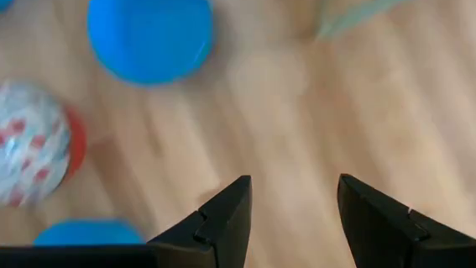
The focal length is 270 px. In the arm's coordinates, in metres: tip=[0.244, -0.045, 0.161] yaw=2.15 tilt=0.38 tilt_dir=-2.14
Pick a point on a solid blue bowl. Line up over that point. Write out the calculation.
Solid blue bowl: pixel (150, 22)
Going straight down, the gripper lands at: (309, 154)
Error right in the image ≈ -0.165 m
Error up in the image ≈ 0.139 m
Image right, in the arm's axes = (cos(yaw), sin(yaw)) = (cos(2.15), sin(2.15)) = (-0.547, 0.837)
Image up, in the arm's axes = (-sin(yaw), cos(yaw)) = (-0.837, -0.547)
Move = error right × image right + error up × image up = -0.165 × (-0.547, 0.837) + 0.139 × (-0.837, -0.547) = (-0.026, -0.214) m
Goal = tip + move = (0.244, -0.045) + (-0.026, -0.214) = (0.218, -0.259) m
Length of the move = √((-0.026)² + (-0.214)²) = 0.216 m
Lined up already (within 0.02 m)? 0.216 ≥ 0.02, so no
